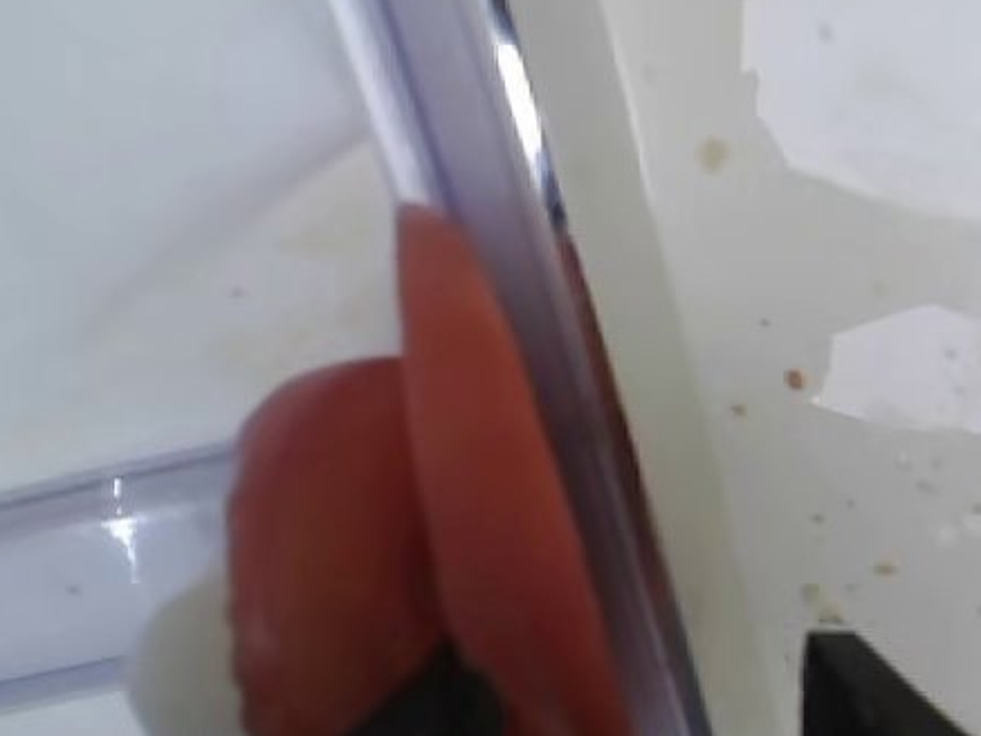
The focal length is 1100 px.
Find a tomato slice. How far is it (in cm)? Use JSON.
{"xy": [512, 577], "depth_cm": 9.4}
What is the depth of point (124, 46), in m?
0.138
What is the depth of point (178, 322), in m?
0.153
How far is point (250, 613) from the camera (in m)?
0.104
